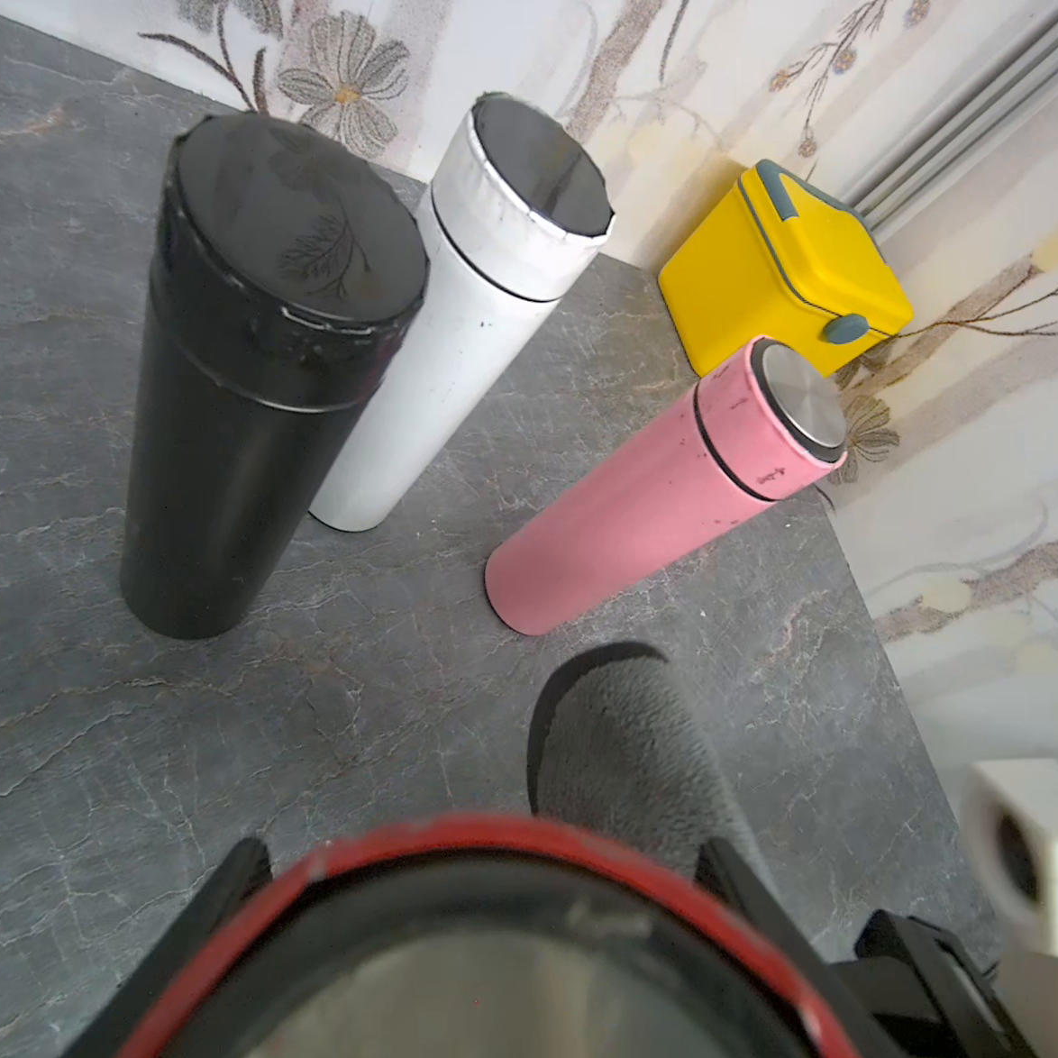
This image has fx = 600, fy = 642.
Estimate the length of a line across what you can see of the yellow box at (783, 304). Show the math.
Real size ~ 22.8 cm
Edges: (719, 202), (828, 374)
Size in pixels = sqrt((828 - 719)**2 + (374 - 202)**2) = 204 px
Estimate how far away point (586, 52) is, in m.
0.523
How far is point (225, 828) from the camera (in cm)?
27.1
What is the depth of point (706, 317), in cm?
65.6
